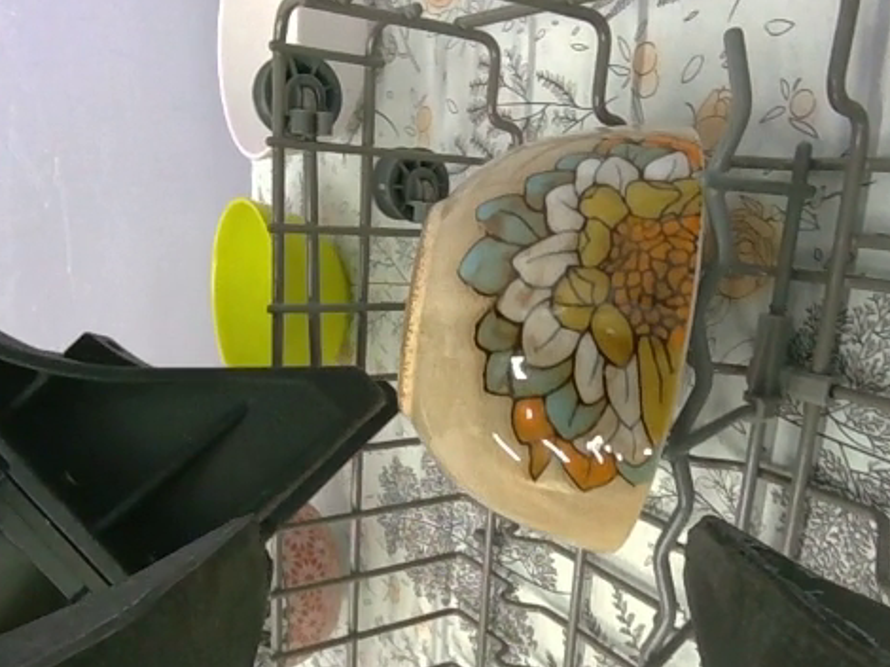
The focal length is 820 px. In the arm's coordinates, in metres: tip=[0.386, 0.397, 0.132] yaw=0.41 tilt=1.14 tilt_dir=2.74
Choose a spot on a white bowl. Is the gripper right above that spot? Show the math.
White bowl: at (243, 46)
Spot straight below the gripper: (866, 459)
Error right in the image ≈ -0.334 m
Error up in the image ≈ 0.179 m
Image right, in the arm's axes = (cos(yaw), sin(yaw)) = (cos(0.41), sin(0.41)) = (0.917, 0.399)
Image up, in the arm's axes = (-sin(yaw), cos(yaw)) = (-0.399, 0.917)
Move = error right × image right + error up × image up = -0.334 × (0.917, 0.399) + 0.179 × (-0.399, 0.917) = (-0.378, 0.031) m
New position = tip + move = (0.386, 0.397) + (-0.378, 0.031) = (0.008, 0.428) m
Length of the move = √((-0.378)² + 0.031²) = 0.379 m
Lined up (within 0.02 m)? 0.379 ≥ 0.02, so no
